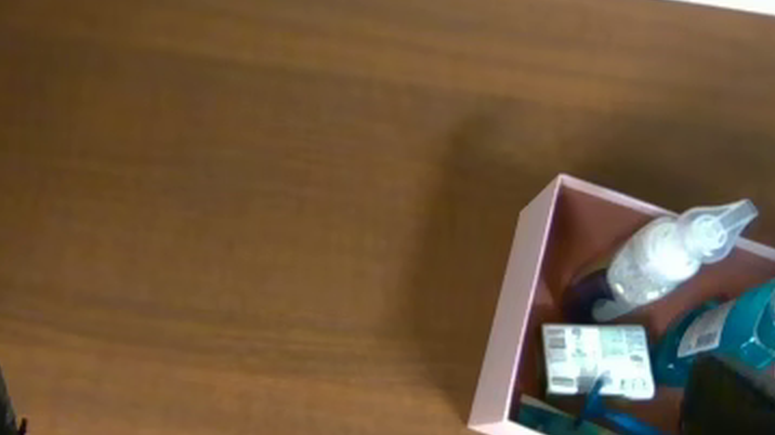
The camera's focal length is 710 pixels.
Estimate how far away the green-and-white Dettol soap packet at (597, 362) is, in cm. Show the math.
Real size ≈ 8.3 cm
Opposite edges: (546, 362), (648, 362)
Size in the image = 648 - 546 = 102 px
Distance from the camera = focal length · real size / size in the image = 710 · 8.3 / 102 = 57.8 cm
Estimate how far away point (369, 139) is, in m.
0.642
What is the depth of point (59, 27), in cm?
65.7
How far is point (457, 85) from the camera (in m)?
0.678
